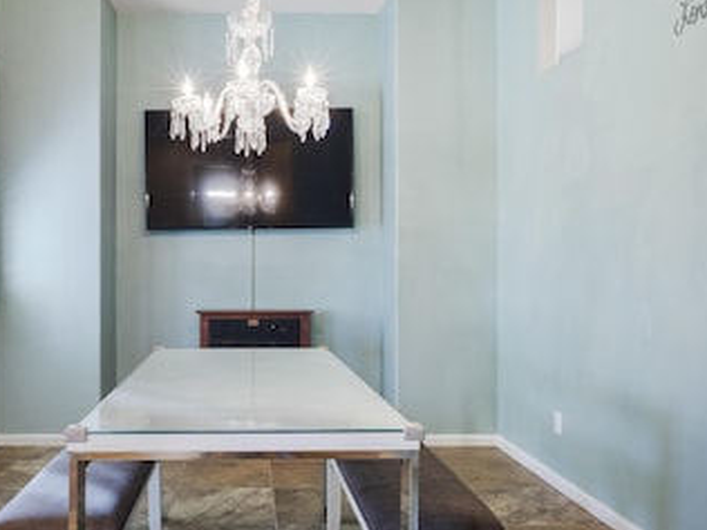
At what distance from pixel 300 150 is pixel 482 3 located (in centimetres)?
154

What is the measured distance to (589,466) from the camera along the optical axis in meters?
3.18

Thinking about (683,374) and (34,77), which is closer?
(683,374)

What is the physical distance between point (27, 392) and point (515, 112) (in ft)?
11.7

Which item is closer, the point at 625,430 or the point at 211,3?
the point at 625,430

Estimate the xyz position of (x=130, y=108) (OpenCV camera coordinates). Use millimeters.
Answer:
(-1677, -1173, 4329)

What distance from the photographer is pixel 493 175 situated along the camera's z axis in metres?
4.24

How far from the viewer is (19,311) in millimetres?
3664

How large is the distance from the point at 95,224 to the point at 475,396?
108 inches

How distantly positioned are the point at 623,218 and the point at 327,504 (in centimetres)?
180

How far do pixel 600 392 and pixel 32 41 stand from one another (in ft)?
12.7

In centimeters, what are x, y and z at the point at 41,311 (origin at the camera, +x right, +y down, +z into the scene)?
(-203, 30, 369)

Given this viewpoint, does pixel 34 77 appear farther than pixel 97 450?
Yes

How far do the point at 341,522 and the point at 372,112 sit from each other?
2.94 m

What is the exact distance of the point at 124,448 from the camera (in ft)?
4.30

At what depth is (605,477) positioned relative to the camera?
3042 millimetres

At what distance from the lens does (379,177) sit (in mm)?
4605

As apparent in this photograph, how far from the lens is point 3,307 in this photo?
365 centimetres

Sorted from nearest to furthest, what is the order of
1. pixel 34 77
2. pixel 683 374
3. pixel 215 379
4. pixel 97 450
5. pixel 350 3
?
pixel 97 450, pixel 215 379, pixel 683 374, pixel 34 77, pixel 350 3

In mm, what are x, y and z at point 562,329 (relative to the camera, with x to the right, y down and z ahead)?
(1061, 338, 3434)

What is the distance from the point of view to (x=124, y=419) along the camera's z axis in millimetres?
1426

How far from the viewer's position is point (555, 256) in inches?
138

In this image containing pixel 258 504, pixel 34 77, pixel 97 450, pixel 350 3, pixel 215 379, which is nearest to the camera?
pixel 97 450
